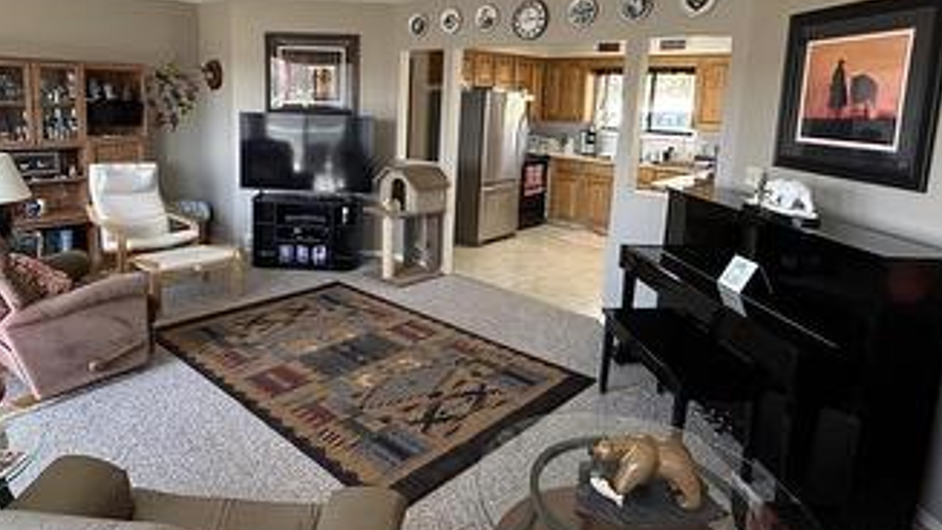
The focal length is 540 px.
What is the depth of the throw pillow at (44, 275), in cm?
265.0
